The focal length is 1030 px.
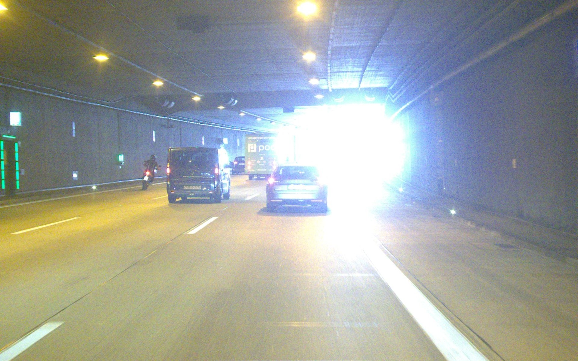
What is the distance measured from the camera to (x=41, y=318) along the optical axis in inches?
394

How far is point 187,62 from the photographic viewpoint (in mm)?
37452

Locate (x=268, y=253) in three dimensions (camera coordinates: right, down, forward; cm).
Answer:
(-29, 124, 1683)

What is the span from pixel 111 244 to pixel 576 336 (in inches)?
427

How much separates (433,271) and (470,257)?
222cm

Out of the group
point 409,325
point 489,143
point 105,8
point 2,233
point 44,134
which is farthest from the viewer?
point 44,134

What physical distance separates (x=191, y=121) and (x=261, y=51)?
4485 cm

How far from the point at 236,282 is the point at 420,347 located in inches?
183

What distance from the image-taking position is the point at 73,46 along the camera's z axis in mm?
30676

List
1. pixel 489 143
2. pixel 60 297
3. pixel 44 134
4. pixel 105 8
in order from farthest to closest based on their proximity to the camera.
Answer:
1. pixel 44 134
2. pixel 489 143
3. pixel 105 8
4. pixel 60 297

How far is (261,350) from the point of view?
822 centimetres

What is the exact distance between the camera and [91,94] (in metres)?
48.8

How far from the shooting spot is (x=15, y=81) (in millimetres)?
38345

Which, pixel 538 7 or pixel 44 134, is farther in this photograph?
pixel 44 134

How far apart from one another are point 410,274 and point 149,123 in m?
51.8

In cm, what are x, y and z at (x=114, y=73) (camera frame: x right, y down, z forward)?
(-681, -405, 4076)

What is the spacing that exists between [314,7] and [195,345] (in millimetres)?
15411

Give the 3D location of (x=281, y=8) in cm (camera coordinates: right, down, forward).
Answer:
(-14, -394, 2427)

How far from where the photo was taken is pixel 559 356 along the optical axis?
8.09 m

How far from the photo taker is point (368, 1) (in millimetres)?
23725

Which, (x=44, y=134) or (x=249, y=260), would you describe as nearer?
(x=249, y=260)

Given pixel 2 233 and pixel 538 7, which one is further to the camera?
pixel 2 233

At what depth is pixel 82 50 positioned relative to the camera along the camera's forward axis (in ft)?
105
